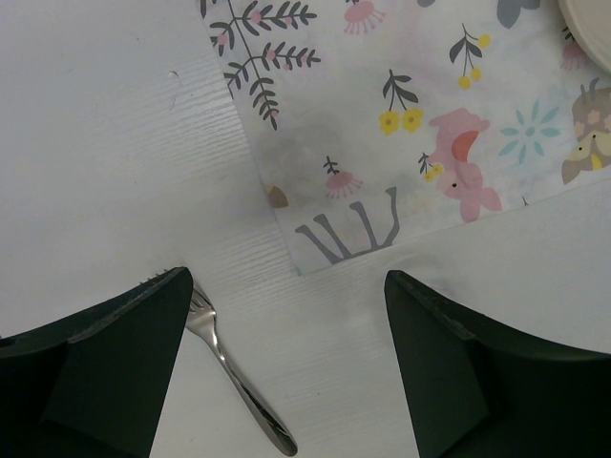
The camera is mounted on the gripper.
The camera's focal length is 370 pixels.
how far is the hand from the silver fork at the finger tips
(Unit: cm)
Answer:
14.1
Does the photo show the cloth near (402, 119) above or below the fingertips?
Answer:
above
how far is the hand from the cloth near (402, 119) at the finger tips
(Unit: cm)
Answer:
14.1
